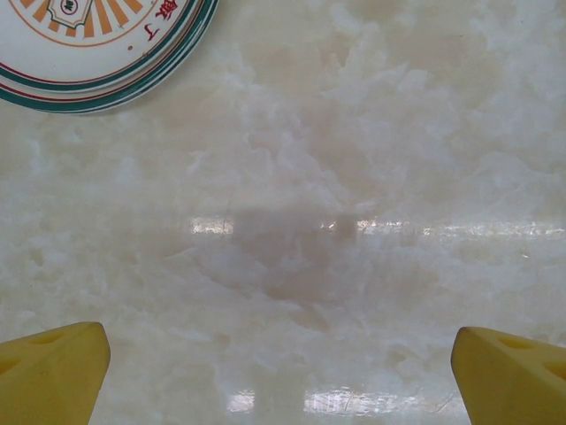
### What's the distance to the round teal-rimmed plate at [89, 45] from the camera position (mm)?
~218 mm.

### Quick one: the spot at [314, 356] or the spot at [82, 351], which is farther out from the camera?
The spot at [314, 356].

### What's the z-distance of the spot at [275, 73] from the camera (mm)?
~231 mm.

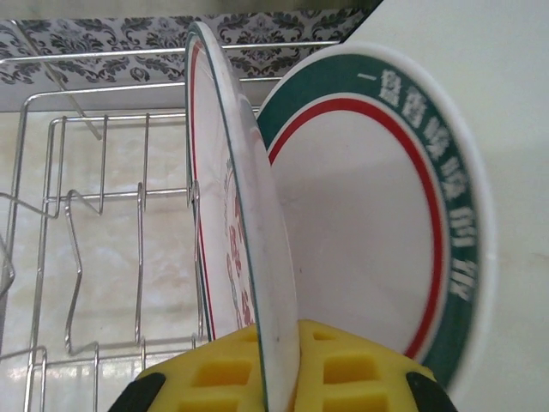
### What's the distance to the spot at [452, 117] from the camera position (mm)?
~101 mm.

### Quick one: the spot at [21, 124] or the spot at [373, 277], which is farther out from the camera?
The spot at [21, 124].

### What's the z-distance of the spot at [164, 290] from the camera (mm)?
~248 mm.

